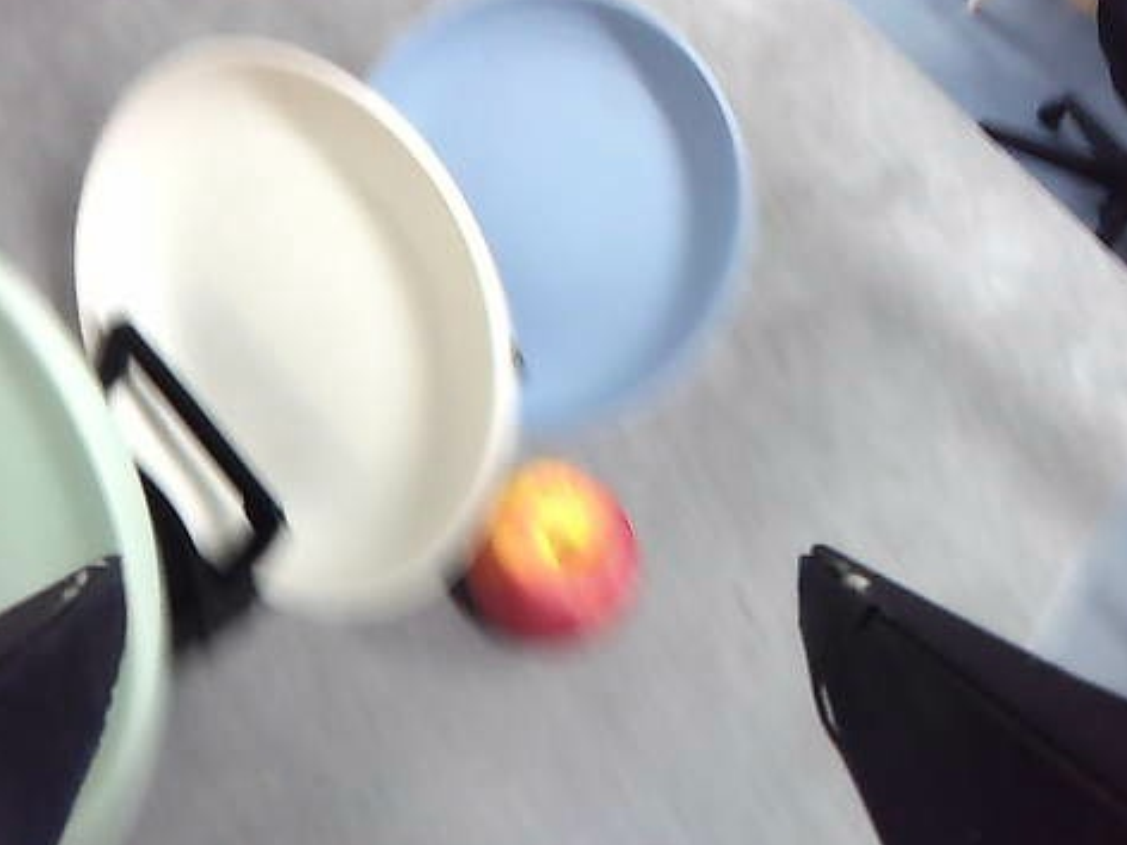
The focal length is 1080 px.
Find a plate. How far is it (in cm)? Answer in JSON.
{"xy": [581, 127], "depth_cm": 49.4}
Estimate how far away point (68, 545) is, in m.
0.313
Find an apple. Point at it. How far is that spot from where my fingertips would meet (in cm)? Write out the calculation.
Where the fingertips would meet: at (463, 587), depth ≈ 13.3 cm
Apple: at (555, 564), depth ≈ 44.4 cm
Ahead = object depth − fingertip depth = 44.4 − 13.3 = 31.1 cm
Right of the fingertips ≈ 3.7 cm
Down from the fingertips ≈ 5.3 cm
Distance = √(ahead² + right² + down²) = √(31.1² + 3.7² + 5.3²) = 31.8 cm
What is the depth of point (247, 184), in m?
0.403
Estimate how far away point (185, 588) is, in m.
0.420
